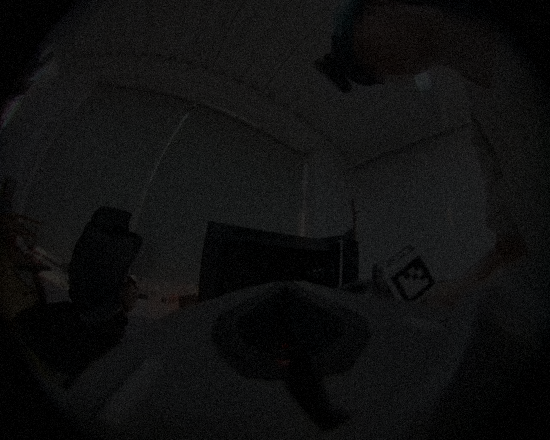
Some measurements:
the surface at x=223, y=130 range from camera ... 1.3m
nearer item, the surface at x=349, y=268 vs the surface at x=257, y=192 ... The surface at x=349, y=268
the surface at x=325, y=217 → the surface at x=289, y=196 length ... 0.6m
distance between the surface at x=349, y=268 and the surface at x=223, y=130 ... 1.7m
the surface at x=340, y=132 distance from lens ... 1.8m
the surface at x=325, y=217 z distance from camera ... 1.7m
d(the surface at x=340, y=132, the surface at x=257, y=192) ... 1.7m
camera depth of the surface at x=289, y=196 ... 1.7m
